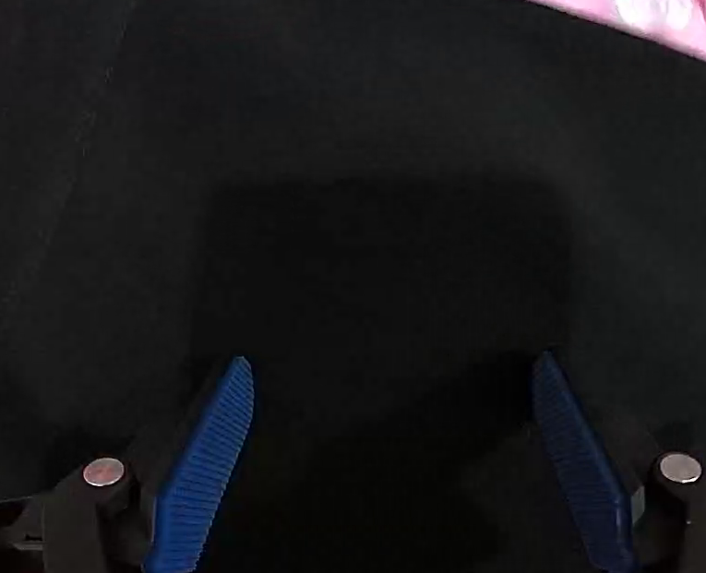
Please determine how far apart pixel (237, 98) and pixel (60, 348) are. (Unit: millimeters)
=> ~82 millimeters
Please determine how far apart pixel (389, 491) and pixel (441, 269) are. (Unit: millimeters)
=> ~52 millimeters
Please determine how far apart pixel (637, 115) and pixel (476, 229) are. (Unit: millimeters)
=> ~61 millimeters
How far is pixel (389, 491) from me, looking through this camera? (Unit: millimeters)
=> ~117 millimeters
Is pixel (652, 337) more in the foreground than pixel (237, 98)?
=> yes
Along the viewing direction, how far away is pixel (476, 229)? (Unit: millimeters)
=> ~133 millimeters
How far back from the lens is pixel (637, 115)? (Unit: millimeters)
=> ~142 millimeters
